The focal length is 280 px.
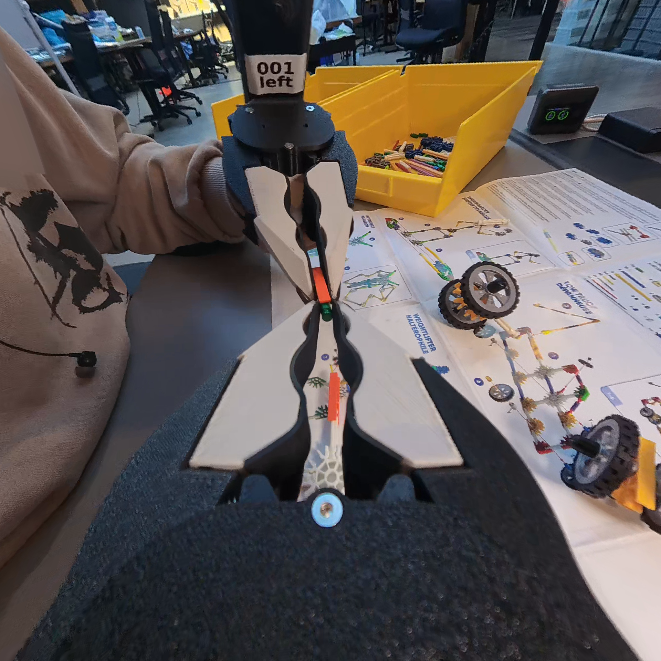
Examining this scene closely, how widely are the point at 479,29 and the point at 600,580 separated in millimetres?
4648

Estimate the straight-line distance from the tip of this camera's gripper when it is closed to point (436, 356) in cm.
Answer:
11.7

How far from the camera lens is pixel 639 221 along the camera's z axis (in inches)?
11.70

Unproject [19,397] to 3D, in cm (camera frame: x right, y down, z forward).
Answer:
(-20.1, 4.4, 17.9)

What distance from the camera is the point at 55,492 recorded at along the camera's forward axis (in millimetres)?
181

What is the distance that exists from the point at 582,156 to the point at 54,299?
0.665 meters

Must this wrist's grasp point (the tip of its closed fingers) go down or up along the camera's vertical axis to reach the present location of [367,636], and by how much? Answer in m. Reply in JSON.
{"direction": "down", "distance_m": 0.057}

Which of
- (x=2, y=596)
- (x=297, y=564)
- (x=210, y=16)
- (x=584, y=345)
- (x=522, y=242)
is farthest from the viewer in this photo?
(x=210, y=16)

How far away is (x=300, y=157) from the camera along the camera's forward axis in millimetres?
199

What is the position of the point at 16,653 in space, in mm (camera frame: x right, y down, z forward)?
(-161, 165, 142)

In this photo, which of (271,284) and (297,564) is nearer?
(297,564)

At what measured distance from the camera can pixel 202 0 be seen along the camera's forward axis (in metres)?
4.522

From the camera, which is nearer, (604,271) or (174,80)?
(604,271)

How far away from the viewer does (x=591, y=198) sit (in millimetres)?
333

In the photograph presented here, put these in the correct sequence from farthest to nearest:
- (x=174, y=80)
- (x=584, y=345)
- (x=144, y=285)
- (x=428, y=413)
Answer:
(x=174, y=80), (x=144, y=285), (x=584, y=345), (x=428, y=413)

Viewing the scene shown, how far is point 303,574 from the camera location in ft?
0.144

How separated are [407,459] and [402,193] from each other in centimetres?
35.0

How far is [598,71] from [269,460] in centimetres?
520.0

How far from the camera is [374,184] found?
35.4 cm

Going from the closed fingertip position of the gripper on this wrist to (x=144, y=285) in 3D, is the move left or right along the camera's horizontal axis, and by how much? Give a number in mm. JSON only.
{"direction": "left", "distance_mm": 226}

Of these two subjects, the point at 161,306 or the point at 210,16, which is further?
the point at 210,16

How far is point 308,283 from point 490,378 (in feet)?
0.500

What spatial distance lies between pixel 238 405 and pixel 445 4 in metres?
4.103

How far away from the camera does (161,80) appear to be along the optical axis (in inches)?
136.36

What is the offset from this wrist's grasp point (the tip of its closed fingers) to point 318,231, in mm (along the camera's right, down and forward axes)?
(-7, -48, 22)

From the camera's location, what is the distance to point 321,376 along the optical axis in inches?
8.86

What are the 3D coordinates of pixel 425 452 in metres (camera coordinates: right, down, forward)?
(0.022, 0.029, 0.066)
